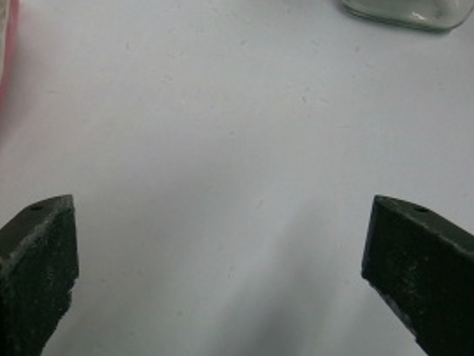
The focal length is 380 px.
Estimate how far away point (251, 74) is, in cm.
18.1
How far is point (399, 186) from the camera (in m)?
0.15
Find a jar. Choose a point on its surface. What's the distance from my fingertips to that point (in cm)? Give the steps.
Where the fingertips would meet: pixel (220, 218), depth ≈ 11.4 cm
Jar: pixel (432, 6), depth ≈ 22.0 cm
Forward = object depth - fingertip depth = 22.0 - 11.4 = 10.6 cm
Right of the fingertips ≈ 13.3 cm
Down from the fingertips ≈ -11.6 cm
Distance = √(forward² + right² + down²) = √(10.6² + 13.3² + (-11.6)²) = 20.6 cm
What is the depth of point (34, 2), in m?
0.20
